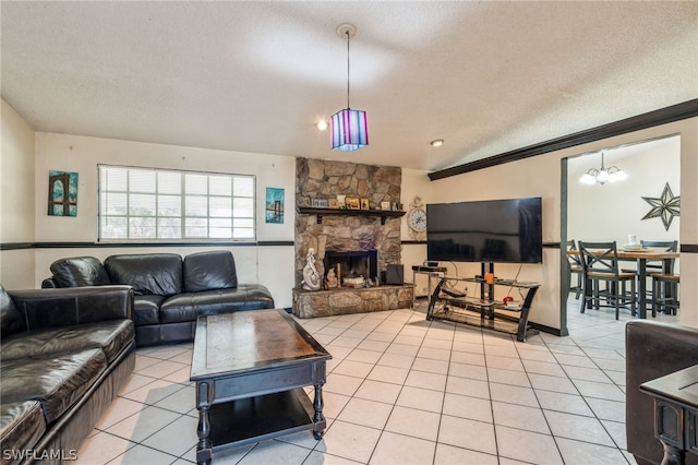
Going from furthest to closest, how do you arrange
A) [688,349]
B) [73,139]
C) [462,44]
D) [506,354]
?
[73,139] → [506,354] → [462,44] → [688,349]

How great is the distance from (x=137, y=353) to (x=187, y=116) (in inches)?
94.3

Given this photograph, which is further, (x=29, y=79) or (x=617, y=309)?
(x=617, y=309)

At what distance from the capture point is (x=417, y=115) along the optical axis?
322 centimetres

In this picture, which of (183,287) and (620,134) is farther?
(183,287)

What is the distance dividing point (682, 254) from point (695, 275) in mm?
193

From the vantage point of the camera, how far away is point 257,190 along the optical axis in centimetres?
433

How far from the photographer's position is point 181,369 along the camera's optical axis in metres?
2.54

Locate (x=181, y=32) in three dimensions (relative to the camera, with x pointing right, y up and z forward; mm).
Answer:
(-1093, 1306, 1981)

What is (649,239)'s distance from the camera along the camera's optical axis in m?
5.25

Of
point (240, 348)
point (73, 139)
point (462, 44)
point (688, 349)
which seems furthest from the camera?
point (73, 139)

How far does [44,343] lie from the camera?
5.96 ft

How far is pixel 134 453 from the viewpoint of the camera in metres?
1.55

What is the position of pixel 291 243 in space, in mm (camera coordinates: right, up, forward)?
(-847, -169, 4488)

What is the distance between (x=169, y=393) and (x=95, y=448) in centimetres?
57

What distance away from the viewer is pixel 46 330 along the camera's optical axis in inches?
81.5

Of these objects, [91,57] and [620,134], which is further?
[620,134]

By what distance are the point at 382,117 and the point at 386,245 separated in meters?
2.32

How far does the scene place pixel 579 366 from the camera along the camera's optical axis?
2.61m

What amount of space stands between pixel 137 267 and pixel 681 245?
17.2 ft

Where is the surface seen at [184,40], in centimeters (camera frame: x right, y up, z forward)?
(-111, 130, 206)

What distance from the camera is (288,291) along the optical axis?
4.47 meters

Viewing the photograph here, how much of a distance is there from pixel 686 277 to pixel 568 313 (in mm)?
2182
